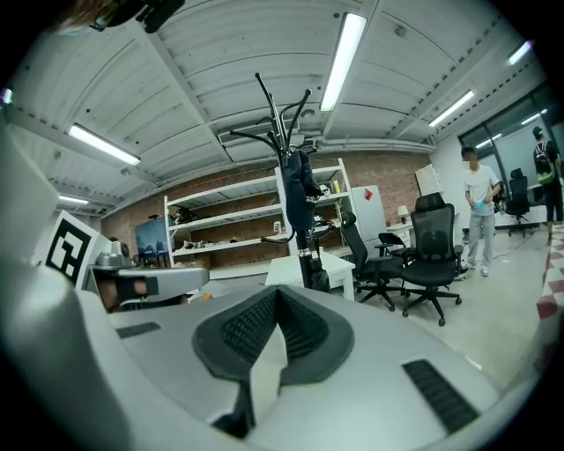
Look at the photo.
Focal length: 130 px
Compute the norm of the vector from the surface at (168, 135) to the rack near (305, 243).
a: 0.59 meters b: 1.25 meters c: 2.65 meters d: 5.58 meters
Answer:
c: 2.65 meters
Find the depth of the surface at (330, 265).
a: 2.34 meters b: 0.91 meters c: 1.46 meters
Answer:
b: 0.91 meters
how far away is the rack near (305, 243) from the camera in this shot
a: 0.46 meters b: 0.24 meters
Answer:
a: 0.46 meters
